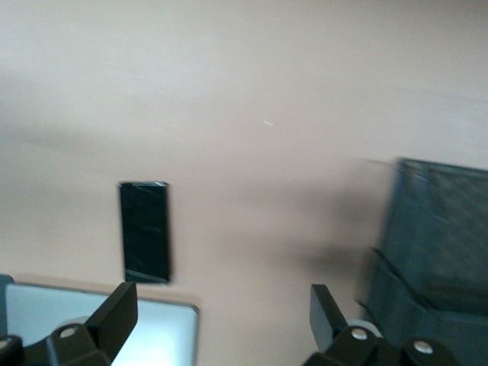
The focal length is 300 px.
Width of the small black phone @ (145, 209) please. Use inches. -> 2.9 inches
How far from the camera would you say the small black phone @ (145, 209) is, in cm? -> 43.5 centimeters
